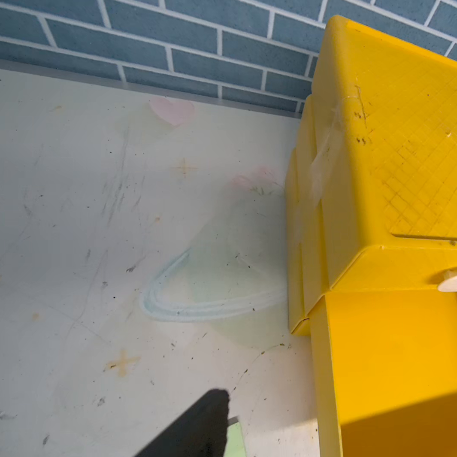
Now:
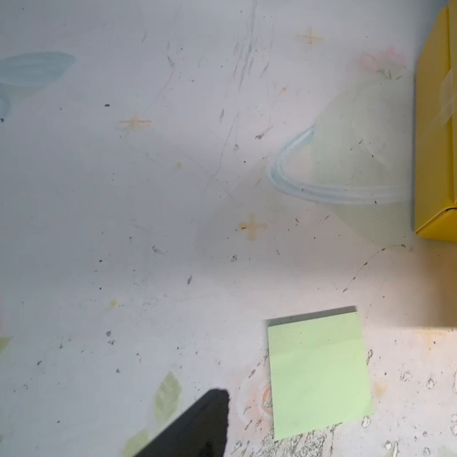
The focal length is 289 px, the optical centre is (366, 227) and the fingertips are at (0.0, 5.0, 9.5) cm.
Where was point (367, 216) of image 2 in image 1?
[246, 324]
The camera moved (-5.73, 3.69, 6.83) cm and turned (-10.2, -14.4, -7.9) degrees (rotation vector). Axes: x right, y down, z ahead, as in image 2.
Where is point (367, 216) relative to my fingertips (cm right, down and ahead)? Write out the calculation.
Same point in image 1: (246, 324)
Lens distortion: small
With the camera's turn undone = (246, 324) rotated by (10.2, 14.4, 7.9) degrees = (320, 254)
Disparity in x = 320 - 367 = -47 px
Pixels from centre = 320 - 366 = -46 px
Depth = (focal length × move right - pixels from centre × move ahead) / disparity = (289 × (-5.73) - (-46) × 6.83) / (-47) = (-1655.97 - (-314.18)) / (-47) = -1341.79 / (-47) = 28.5 cm
Right of the camera = (x - centre x) × depth / focal length = (367 - 366) × 28.5 / 289 = 0.1 cm
Down from the camera = (y - centre y) × depth / focal length = (216 - 227) × 28.5 / 289 = -1.1 cm
From the fingertips = (right, down, depth) - fingertips = (0.1, -1.1, 28.5) - (0.0, 5.0, 9.5) = (0.1, -6.1, 19.0) cm
Is that point where the fingertips would close? no
